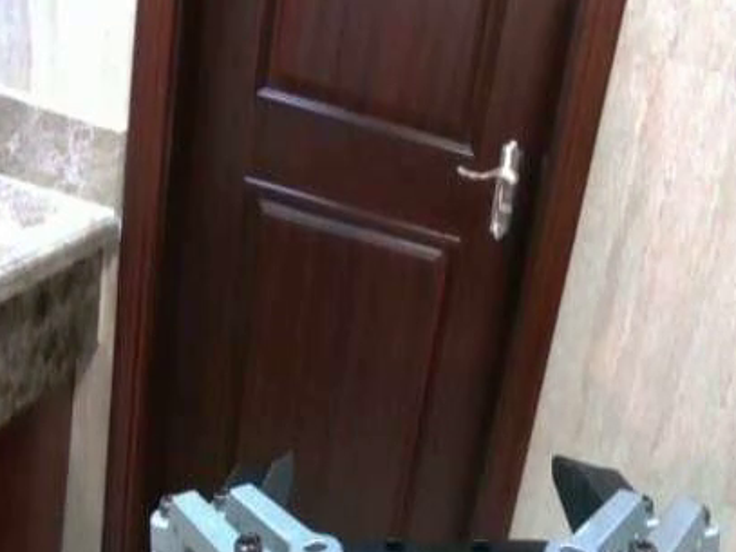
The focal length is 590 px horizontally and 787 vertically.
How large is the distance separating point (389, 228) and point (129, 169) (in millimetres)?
485

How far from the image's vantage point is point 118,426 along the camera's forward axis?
45.68 inches

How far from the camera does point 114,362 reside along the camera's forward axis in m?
1.141

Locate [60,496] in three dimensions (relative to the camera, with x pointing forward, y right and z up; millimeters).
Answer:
(1214, -614, -332)

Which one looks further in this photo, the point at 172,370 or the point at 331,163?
the point at 172,370

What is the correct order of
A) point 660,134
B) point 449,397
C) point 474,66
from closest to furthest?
point 660,134 → point 474,66 → point 449,397

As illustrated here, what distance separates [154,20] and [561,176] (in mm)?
730

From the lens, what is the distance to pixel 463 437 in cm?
123.1

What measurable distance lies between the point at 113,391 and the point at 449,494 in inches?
27.36

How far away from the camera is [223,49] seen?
3.723 ft

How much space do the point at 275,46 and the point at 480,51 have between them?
1.265 feet

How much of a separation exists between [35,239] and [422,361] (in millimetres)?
702

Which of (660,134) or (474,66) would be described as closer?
(660,134)

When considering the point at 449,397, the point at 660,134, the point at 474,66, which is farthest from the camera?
the point at 449,397

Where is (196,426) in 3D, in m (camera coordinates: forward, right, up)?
(1.287, -0.365, -0.240)

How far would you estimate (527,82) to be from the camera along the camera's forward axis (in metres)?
1.098

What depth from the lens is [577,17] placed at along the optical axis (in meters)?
0.999

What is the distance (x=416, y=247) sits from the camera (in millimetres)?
1169

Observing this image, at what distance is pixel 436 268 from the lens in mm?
1173

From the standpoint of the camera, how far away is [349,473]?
1273 millimetres

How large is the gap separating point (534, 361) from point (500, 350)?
0.110 metres

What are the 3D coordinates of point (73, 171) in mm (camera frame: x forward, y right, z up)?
(1094, -530, 143)
